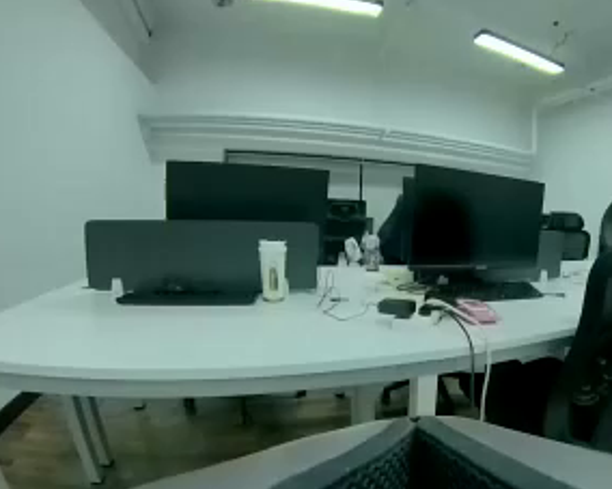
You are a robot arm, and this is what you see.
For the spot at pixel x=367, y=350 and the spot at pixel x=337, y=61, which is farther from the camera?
Between the spot at pixel x=367, y=350 and the spot at pixel x=337, y=61, the one lying at greater depth is the spot at pixel x=337, y=61.
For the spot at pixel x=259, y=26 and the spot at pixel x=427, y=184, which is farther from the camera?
Between the spot at pixel x=259, y=26 and the spot at pixel x=427, y=184, the one lying at greater depth is the spot at pixel x=259, y=26.
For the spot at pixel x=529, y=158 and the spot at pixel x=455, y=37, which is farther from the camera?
Between the spot at pixel x=529, y=158 and the spot at pixel x=455, y=37, the one lying at greater depth is the spot at pixel x=529, y=158.
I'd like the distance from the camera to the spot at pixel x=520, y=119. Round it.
The camera's distance to the spot at pixel x=520, y=119 comes out to 3.8 m.
